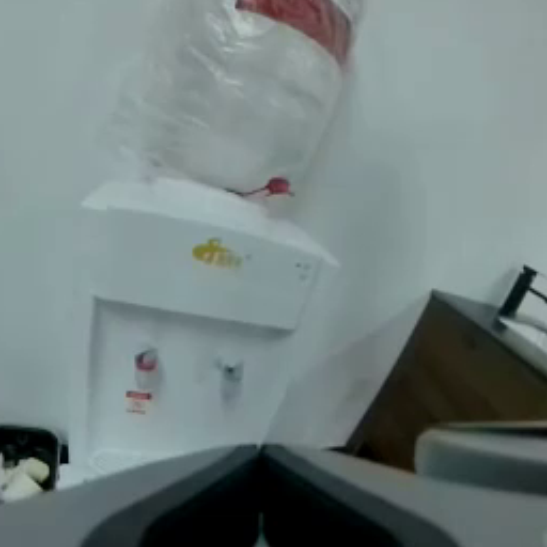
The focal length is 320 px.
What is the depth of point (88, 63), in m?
0.41
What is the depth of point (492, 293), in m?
0.94
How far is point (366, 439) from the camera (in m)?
1.00
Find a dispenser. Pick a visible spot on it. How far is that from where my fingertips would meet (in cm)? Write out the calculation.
Where the fingertips would meet: pixel (269, 434), depth: about 11.0 cm
Dispenser: pixel (201, 330), depth: about 38.9 cm
Forward = object depth - fingertip depth = 38.9 - 11.0 = 27.9 cm
Right of the fingertips: about -6.3 cm
Down from the fingertips: about 0.0 cm
Straight-line distance = sqrt(forward^2 + right^2 + down^2) = sqrt(27.9^2 + (-6.3)^2 + 0.0^2) = 28.6 cm
